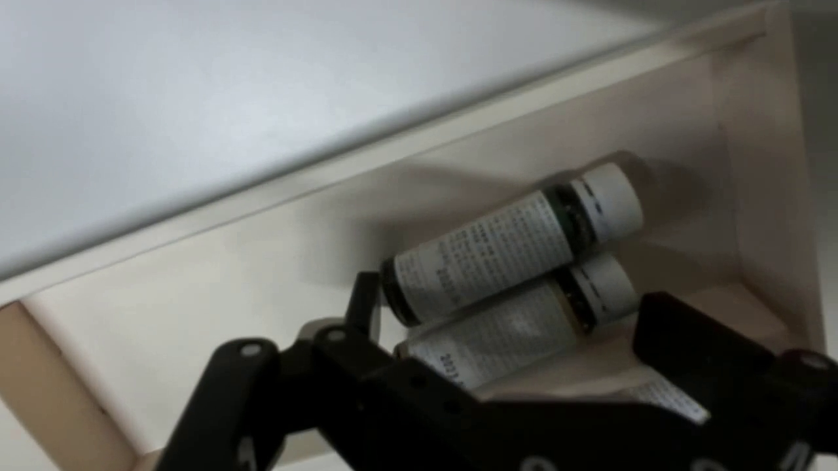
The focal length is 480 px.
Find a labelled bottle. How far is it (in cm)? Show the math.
Position in the image: (528, 237)
Edge pixels: (386, 298), (634, 192)
Size in pixels = sqrt((634 - 386)**2 + (298 - 192)**2) = 270 px
Actual size ~ 8.1 cm
Depth = focal length * actual size / size in pixels = 480 * 8.1 / 270 = 14.4 cm
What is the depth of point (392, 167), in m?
0.155
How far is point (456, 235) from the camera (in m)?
0.148
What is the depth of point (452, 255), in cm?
14.6
